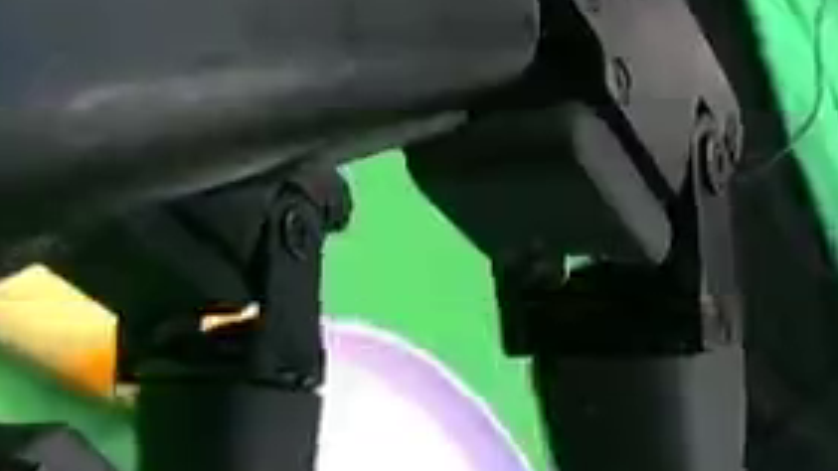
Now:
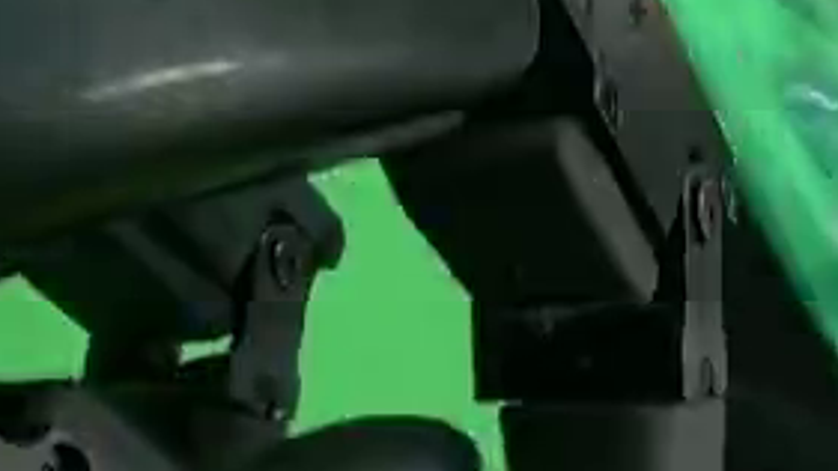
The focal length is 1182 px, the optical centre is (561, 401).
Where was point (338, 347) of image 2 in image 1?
[476, 320]
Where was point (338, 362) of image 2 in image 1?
[476, 333]
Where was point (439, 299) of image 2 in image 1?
hidden
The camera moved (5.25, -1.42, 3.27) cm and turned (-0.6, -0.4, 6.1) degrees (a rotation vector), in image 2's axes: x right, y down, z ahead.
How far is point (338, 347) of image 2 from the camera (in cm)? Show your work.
In image 1: (476, 320)
Lens distortion: small
Without the rotation = (476, 320) rotated by (0.6, 0.4, -6.1) degrees = (475, 317)
Disparity in x = 475 − 338 = 137 px
Pixels from centre = 475 − 561 = -86 px
Depth = (focal length × move right − pixels from centre × move ahead) / disparity = (1182 × 5.25 − (-86) × 3.27) / 137 = (6205.5 − (-281.22)) / 137 = 6486.72 / 137 = 47.3 cm
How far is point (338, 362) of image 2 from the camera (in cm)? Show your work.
In image 1: (476, 333)
Lens distortion: small
Without the rotation = (476, 333) rotated by (0.6, 0.4, -6.1) degrees = (477, 330)
Disparity in x = 477 − 338 = 139 px
Pixels from centre = 477 − 561 = -84 px
Depth = (focal length × move right − pixels from centre × move ahead) / disparity = (1182 × 5.25 − (-84) × 3.27) / 139 = (6205.5 − (-274.68)) / 139 = 6480.18 / 139 = 46.6 cm
